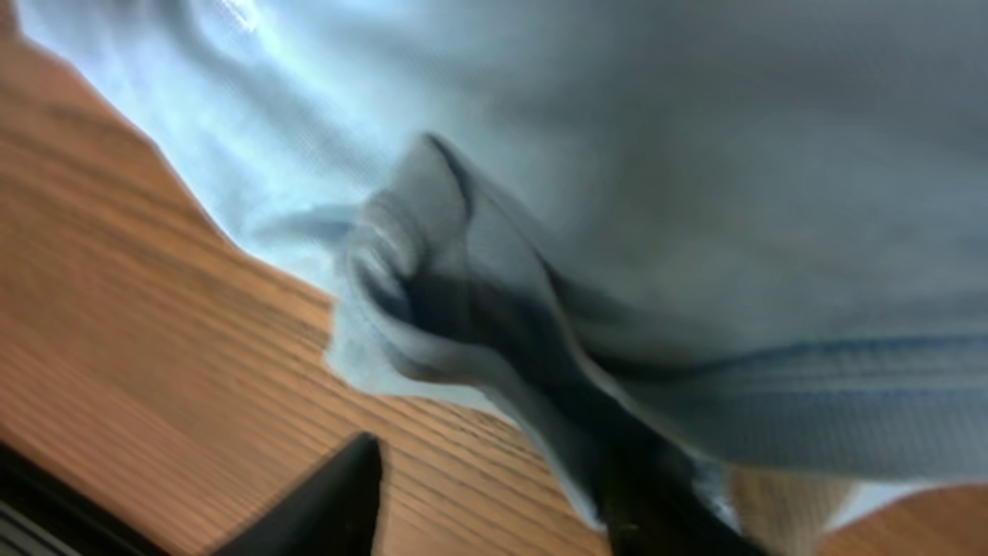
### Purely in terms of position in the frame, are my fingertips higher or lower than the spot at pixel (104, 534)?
Higher.

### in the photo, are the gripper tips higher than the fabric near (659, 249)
No.

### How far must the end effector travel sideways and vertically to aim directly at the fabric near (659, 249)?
Right 0.037m, up 0.032m.

